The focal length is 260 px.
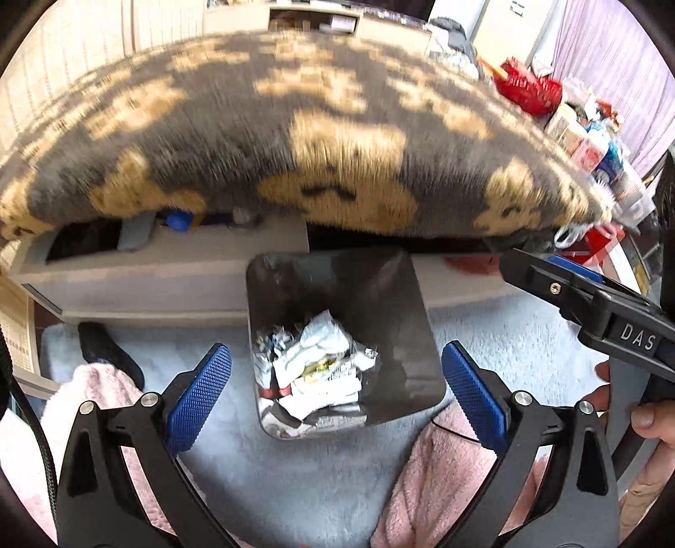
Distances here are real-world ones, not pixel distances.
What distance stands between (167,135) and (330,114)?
115 millimetres

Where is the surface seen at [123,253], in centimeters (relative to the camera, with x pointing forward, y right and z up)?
(24.0, -26.7, 2.2)

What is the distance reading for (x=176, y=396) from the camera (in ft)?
0.225

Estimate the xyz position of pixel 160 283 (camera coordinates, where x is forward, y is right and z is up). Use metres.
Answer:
(0.292, -0.240, -0.016)

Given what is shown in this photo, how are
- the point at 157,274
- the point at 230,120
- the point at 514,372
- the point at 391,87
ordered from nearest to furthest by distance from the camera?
the point at 230,120, the point at 391,87, the point at 157,274, the point at 514,372

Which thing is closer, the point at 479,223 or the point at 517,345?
the point at 479,223

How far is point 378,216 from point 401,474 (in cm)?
44.2

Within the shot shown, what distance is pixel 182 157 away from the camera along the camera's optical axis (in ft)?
0.421

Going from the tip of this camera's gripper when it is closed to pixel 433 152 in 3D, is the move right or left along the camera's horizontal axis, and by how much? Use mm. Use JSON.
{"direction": "right", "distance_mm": 71}

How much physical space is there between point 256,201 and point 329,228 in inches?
6.12

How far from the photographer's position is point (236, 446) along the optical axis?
352mm

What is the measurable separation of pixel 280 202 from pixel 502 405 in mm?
175

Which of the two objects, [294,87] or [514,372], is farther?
[514,372]

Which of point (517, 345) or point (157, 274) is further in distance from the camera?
point (517, 345)

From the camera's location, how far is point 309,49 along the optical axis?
0.281 metres

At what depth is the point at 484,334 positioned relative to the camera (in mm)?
561

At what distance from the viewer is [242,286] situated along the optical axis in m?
0.335

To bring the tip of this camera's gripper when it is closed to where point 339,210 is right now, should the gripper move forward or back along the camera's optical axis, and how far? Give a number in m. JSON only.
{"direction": "forward", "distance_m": 0.067}

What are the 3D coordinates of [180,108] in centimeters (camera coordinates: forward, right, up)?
(14.4, -12.3, 12.7)

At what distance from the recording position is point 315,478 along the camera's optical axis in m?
0.348

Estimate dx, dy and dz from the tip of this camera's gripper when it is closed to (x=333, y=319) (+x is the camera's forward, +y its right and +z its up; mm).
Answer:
(311, -8, -48)

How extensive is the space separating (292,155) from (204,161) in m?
0.056

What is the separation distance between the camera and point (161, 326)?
0.418m

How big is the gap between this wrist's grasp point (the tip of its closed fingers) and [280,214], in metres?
0.109

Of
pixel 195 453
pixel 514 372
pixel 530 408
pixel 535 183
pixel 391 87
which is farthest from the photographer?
pixel 514 372

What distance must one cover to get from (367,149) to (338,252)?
5.90 inches

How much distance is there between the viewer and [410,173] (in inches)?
6.77
